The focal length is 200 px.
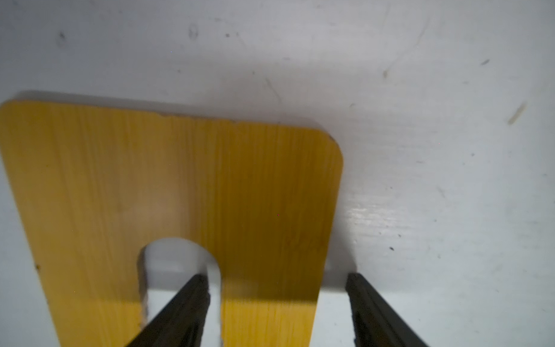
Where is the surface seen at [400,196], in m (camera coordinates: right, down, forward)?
(0.050, 0.009, 0.083)

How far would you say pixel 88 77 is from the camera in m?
0.069

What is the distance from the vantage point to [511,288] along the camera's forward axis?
0.097 m

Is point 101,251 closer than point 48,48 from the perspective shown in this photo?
No

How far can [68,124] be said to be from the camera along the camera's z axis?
0.240ft

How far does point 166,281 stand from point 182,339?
0.088 feet

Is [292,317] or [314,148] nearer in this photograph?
[314,148]

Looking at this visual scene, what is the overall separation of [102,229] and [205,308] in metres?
0.056

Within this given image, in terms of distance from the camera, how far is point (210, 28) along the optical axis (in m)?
0.064

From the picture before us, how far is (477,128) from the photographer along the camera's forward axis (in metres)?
0.073

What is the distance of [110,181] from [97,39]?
0.154 feet

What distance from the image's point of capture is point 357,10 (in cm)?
6.2

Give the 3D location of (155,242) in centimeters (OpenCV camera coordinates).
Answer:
(-5.3, 2.8, 9.0)

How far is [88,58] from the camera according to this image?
2.65 inches

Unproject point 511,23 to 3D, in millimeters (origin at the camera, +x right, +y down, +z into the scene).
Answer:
(75, -45, 63)

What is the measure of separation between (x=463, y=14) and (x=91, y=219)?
15.3 cm

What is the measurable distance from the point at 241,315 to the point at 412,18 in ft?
0.436

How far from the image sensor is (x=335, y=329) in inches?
4.22

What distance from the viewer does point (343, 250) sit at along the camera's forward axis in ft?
0.300

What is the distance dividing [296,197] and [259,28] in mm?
57
